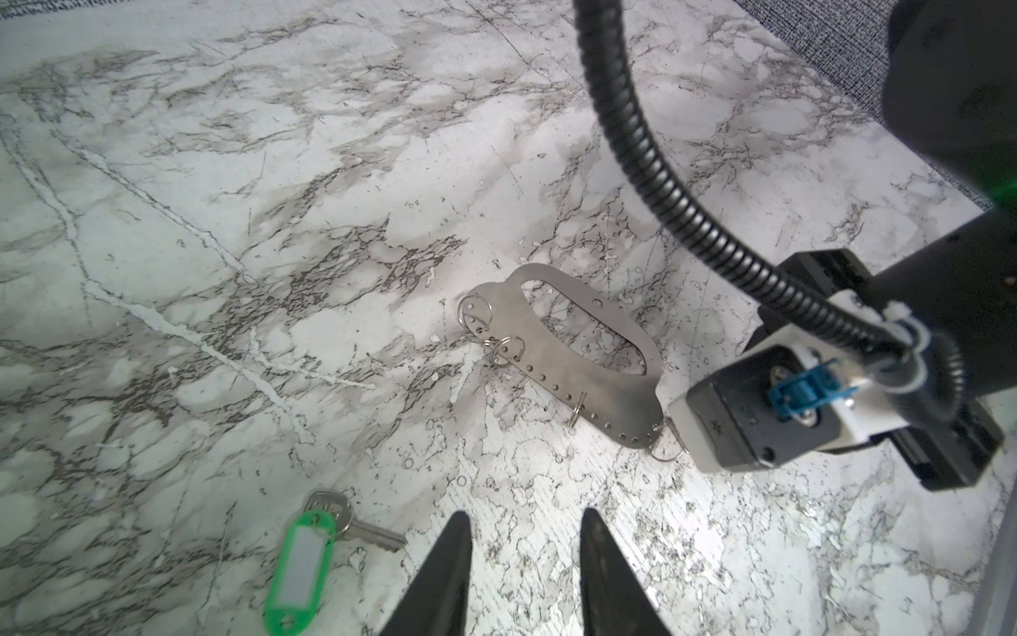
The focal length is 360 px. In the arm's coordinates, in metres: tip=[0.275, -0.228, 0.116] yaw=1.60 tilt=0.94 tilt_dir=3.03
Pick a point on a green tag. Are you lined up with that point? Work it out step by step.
Green tag: at (305, 557)
Going straight down, the gripper lands at: (479, 524)
Error right in the picture ≈ -0.083 m
Error up in the picture ≈ -0.013 m
Picture right, in the arm's axes = (cos(yaw), sin(yaw)) = (cos(1.60), sin(1.60)) = (-0.029, 1.000)
Picture up, in the arm's axes = (-sin(yaw), cos(yaw)) = (-1.000, -0.029)
Move = error right * picture right + error up * picture up = -0.083 * (-0.029, 1.000) + (-0.013) * (-1.000, -0.029) = (0.015, -0.083) m
Goal = tip + move = (0.275, -0.228) + (0.015, -0.083) = (0.290, -0.311) m
Distance to move = sqrt(0.015^2 + (-0.083)^2) = 0.084 m
Lined up (within 0.02 m)? 0.084 >= 0.02, so no
